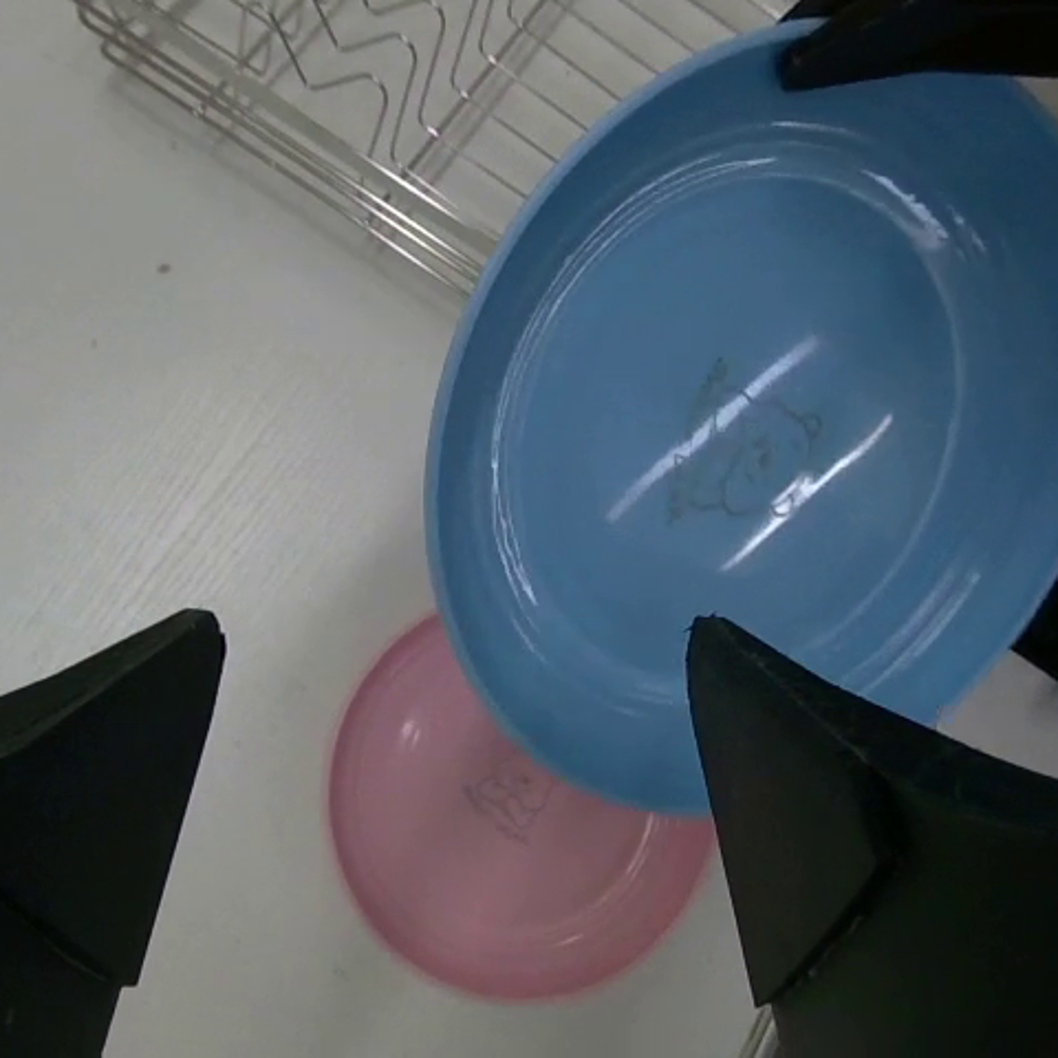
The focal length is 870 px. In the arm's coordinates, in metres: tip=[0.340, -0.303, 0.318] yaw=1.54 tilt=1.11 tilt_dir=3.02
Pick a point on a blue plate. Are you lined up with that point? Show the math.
Blue plate: pixel (783, 375)
Where the gripper would land if lowered straight down: (366, 696)
Error right in the image ≈ 0.098 m
Error up in the image ≈ 0.077 m
Image right, in the arm's axes = (cos(yaw), sin(yaw)) = (cos(1.54), sin(1.54)) = (0.031, 1.000)
Image up, in the arm's axes = (-sin(yaw), cos(yaw)) = (-1.000, 0.031)
Move = error right × image right + error up × image up = 0.098 × (0.031, 1.000) + 0.077 × (-1.000, 0.031) = (-0.074, 0.100) m
New position = tip + move = (0.340, -0.303) + (-0.074, 0.100) = (0.266, -0.203) m
Distance to move = √((-0.074)² + 0.100²) = 0.124 m
Lined up (within 0.02 m)? 0.124 ≥ 0.02, so no
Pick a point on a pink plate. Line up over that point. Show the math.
Pink plate: pixel (519, 887)
Where the gripper would land if lowered straight down: (366, 696)
Error right in the image ≈ 0.079 m
Error up in the image ≈ -0.094 m
Image right, in the arm's axes = (cos(yaw), sin(yaw)) = (cos(1.54), sin(1.54)) = (0.031, 1.000)
Image up, in the arm's axes = (-sin(yaw), cos(yaw)) = (-1.000, 0.031)
Move = error right × image right + error up × image up = 0.079 × (0.031, 1.000) + (-0.094) × (-1.000, 0.031) = (0.096, 0.076) m
New position = tip + move = (0.340, -0.303) + (0.096, 0.076) = (0.436, -0.227) m
Distance to move = √(0.096² + 0.076²) = 0.122 m
Lined up to begin with (within 0.02 m)? 0.122 ≥ 0.02, so no
